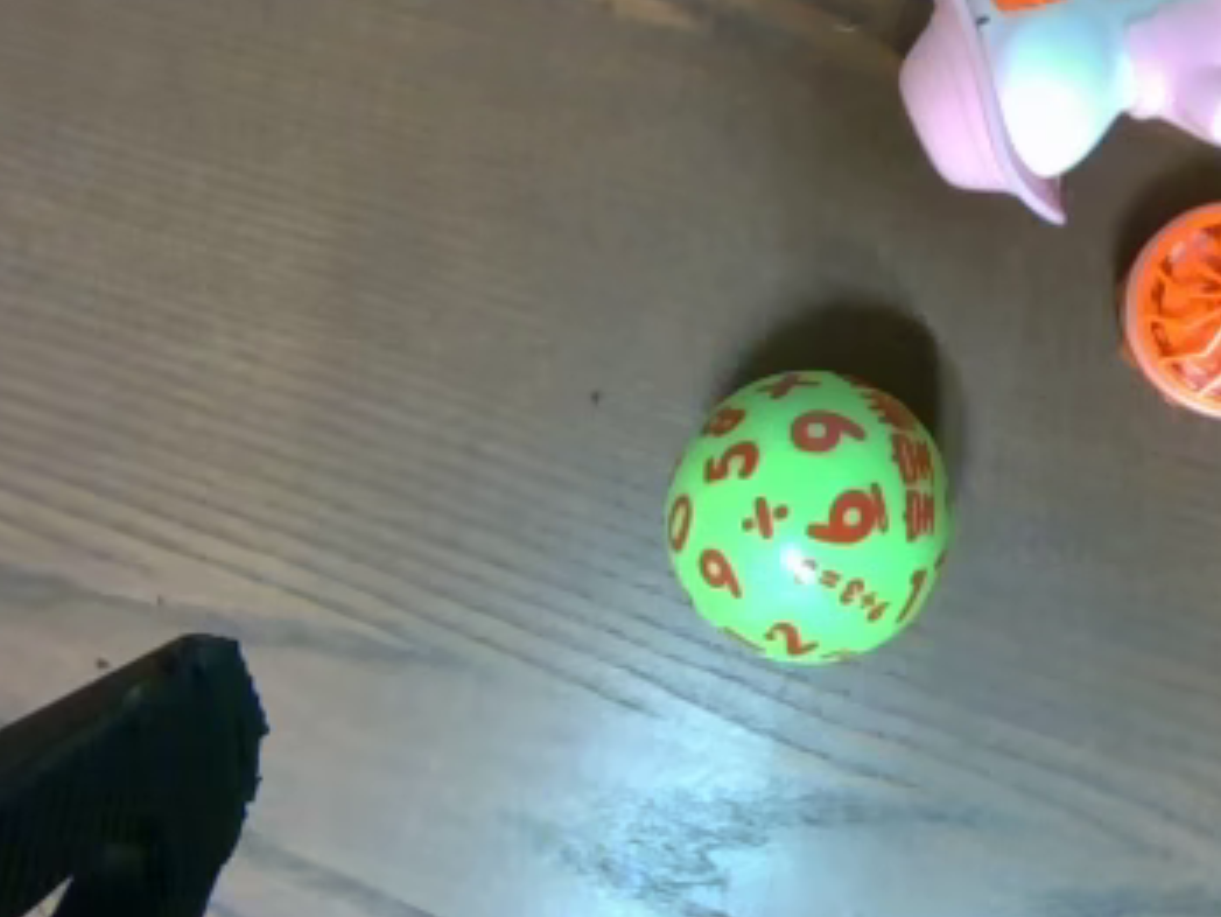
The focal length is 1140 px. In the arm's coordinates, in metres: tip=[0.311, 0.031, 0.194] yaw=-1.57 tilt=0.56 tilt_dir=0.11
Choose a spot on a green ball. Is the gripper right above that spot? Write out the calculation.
Green ball: at (809, 509)
Going straight down, the gripper lands at: (813, 528)
Error right in the picture ≈ -0.001 m
Error up in the picture ≈ 0.004 m
Picture right, in the arm's axes = (cos(yaw), sin(yaw)) = (cos(-1.57), sin(-1.57)) = (0.001, -1.000)
Picture up, in the arm's axes = (-sin(yaw), cos(yaw)) = (1.000, 0.001)
Move = error right * picture right + error up * picture up = -0.001 * (0.001, -1.000) + 0.004 * (1.000, 0.001) = (0.004, 0.001) m
New position = tip + move = (0.311, 0.031) + (0.004, 0.001) = (0.315, 0.032) m
Length of the move = sqrt(0.004^2 + 0.001^2) = 0.004 m
Lined up (within 0.02 m)? 0.004 < 0.02, so yes
